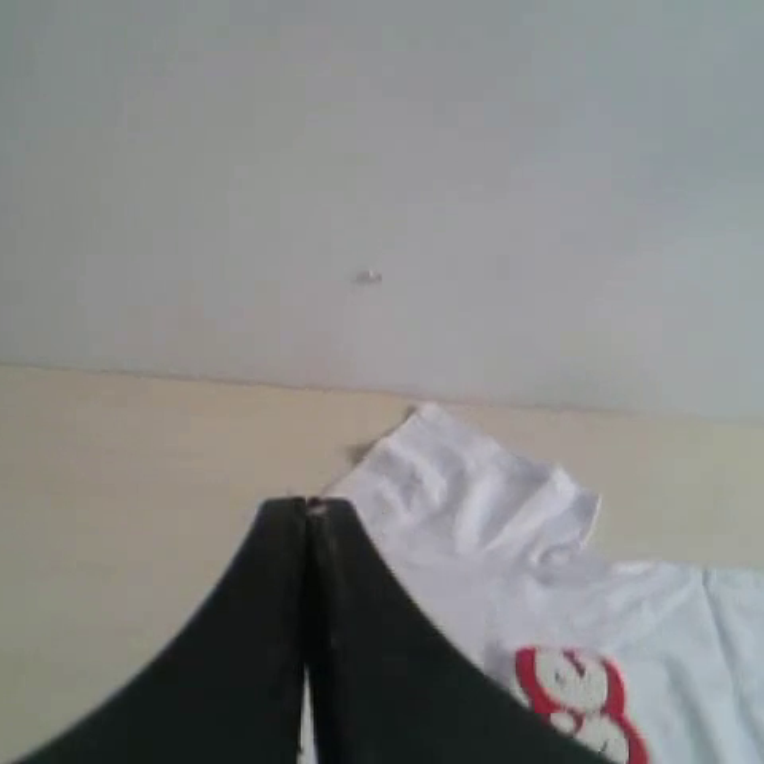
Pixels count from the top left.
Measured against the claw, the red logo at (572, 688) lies right.
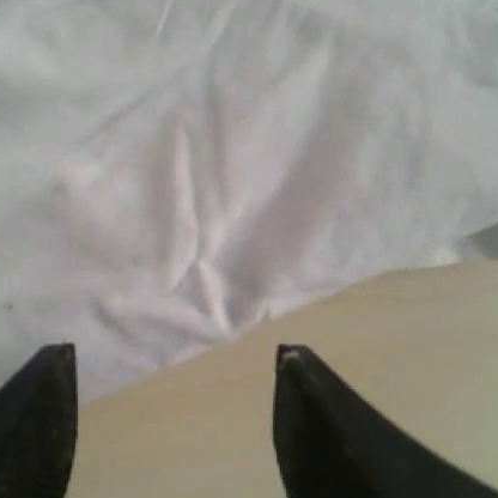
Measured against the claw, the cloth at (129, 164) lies left.
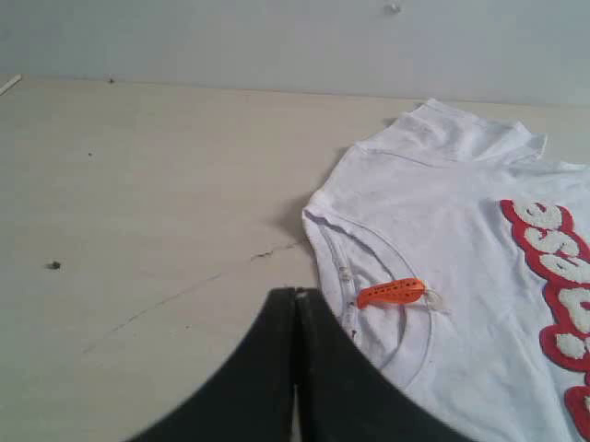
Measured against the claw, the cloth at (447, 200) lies right.
